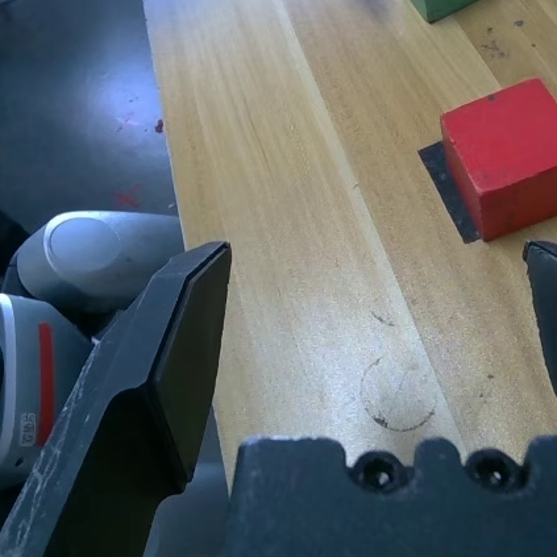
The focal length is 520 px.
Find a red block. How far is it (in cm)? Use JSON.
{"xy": [516, 152], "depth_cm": 19.0}
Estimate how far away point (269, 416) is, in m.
0.211
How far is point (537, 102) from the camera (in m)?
0.195
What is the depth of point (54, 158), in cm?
162.8
